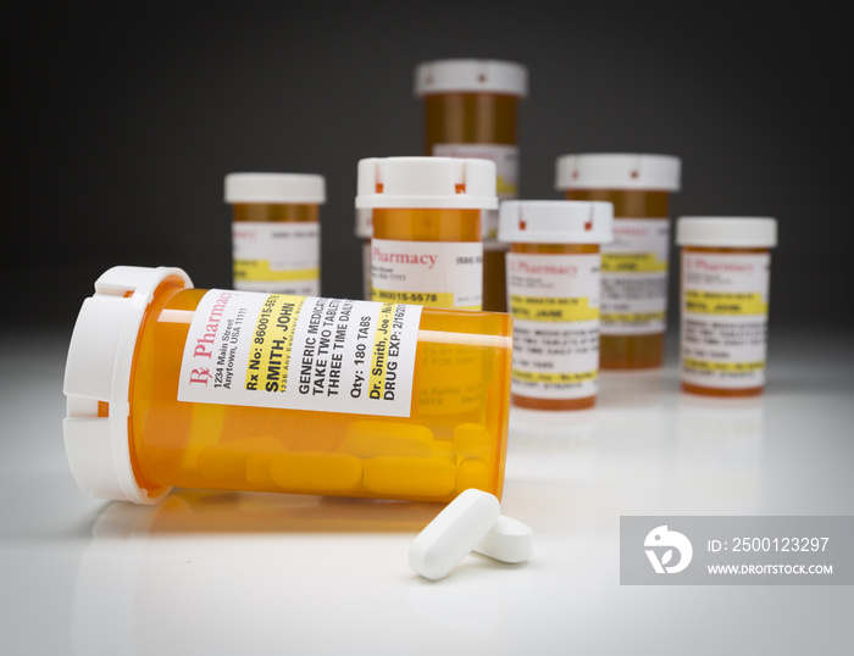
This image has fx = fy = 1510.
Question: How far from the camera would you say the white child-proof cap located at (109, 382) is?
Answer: That's 0.281 m.

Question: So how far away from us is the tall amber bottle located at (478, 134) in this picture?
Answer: The tall amber bottle located at (478, 134) sits about 0.475 m away.

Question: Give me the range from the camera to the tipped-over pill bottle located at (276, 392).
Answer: 0.286 m from the camera.

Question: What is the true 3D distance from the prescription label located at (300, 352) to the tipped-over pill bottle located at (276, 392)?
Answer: 0.009 m or so.

